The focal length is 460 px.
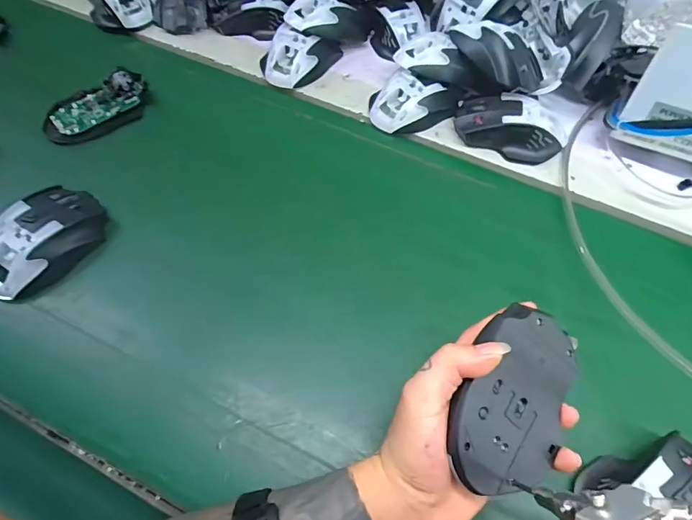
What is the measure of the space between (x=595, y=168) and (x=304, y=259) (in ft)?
1.03

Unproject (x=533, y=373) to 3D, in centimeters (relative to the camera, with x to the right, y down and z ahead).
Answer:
(11.5, 7.0, 28.2)

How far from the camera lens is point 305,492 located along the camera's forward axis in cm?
27.7

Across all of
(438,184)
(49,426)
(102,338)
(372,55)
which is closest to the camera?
(49,426)

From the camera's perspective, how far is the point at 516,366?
276 millimetres

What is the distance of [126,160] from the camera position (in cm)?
48.4

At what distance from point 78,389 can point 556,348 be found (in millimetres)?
363

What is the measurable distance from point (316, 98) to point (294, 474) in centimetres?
39.2

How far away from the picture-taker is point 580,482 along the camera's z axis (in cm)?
33.4

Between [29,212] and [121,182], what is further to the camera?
[121,182]

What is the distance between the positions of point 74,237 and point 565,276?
1.489ft

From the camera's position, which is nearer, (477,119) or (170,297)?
(170,297)

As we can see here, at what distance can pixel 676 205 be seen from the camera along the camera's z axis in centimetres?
45.6

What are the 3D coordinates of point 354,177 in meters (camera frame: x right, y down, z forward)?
(0.009, -0.086, 0.479)

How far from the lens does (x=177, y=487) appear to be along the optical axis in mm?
332

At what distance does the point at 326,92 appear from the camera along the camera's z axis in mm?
532

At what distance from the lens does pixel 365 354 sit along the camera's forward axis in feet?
1.28

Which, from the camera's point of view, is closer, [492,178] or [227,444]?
[227,444]

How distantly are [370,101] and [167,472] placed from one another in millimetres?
411

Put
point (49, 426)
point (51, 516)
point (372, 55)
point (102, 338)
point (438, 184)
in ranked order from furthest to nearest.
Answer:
1. point (372, 55)
2. point (438, 184)
3. point (102, 338)
4. point (49, 426)
5. point (51, 516)

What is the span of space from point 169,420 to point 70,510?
0.288 ft

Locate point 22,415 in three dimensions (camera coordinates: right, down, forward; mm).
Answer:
(-263, 126, 373)

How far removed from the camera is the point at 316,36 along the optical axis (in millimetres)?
530
